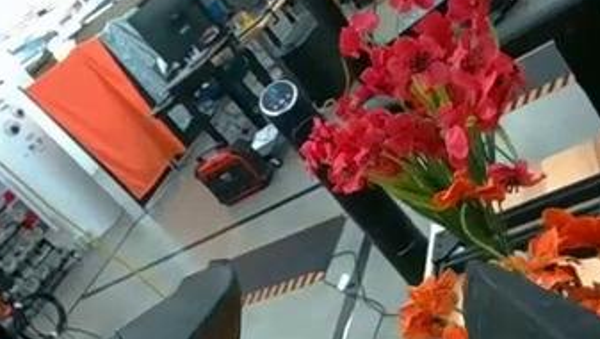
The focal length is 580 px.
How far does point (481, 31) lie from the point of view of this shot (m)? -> 0.350 m
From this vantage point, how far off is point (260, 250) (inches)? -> 133.4 in
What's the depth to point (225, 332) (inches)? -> 3.5 in
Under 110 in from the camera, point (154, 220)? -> no
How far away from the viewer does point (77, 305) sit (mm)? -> 4970 mm
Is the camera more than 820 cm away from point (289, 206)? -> no
